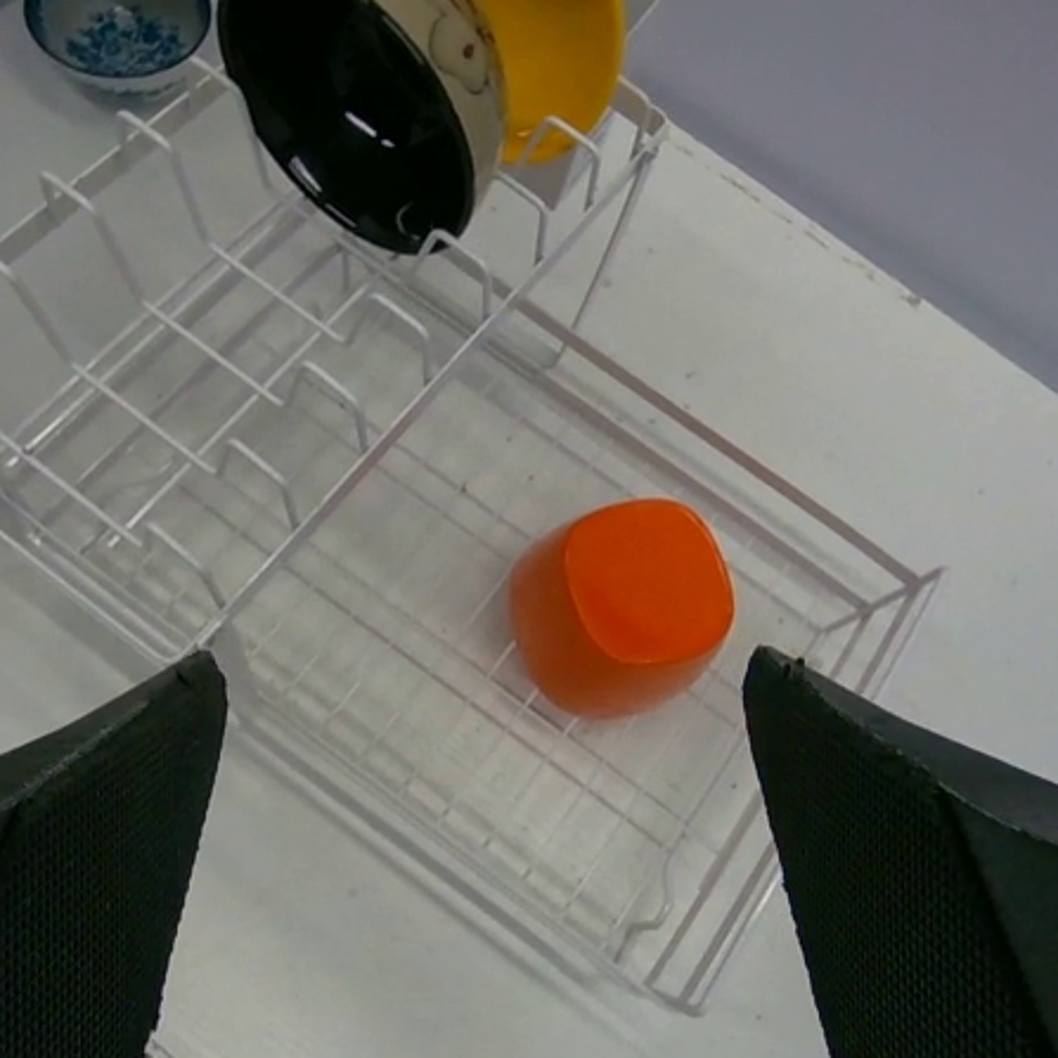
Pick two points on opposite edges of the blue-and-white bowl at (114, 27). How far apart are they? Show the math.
Actual span ≈ 11.6 cm
Opposite edges: (25, 5), (200, 47)
Apparent span = √((200 − 25)² + (47 − 5)²) = 180 px
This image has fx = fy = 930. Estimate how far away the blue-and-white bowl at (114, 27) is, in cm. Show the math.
Depth = focal length × actual span / apparent span = 930 × 11.6 / 180 = 59.9 cm
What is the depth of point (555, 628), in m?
0.476
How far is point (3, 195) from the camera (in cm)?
61.3
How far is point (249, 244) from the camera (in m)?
0.624
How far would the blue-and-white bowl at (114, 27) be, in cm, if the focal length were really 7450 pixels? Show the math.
Depth = focal length × actual span / apparent span = 7450 × 11.6 / 180 = 480.1 cm
